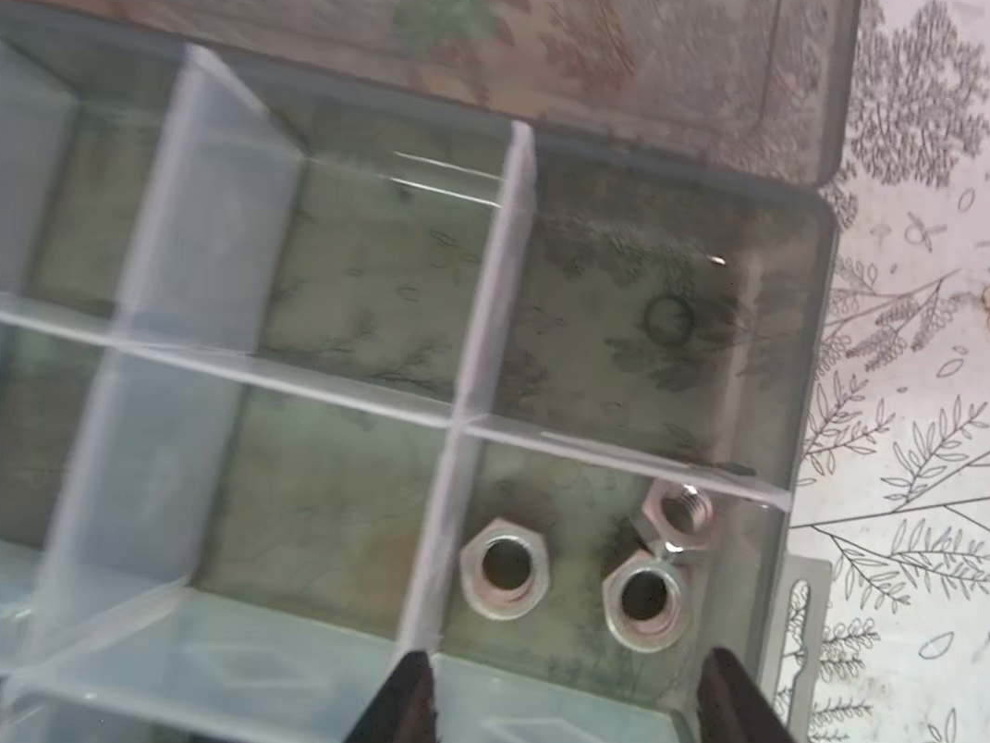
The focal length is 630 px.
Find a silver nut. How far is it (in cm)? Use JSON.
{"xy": [507, 571], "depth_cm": 18.2}
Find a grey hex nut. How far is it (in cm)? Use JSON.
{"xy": [673, 521], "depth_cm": 17.8}
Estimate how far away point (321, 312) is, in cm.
19.0
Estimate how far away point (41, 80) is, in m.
0.18
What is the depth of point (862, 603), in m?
0.18
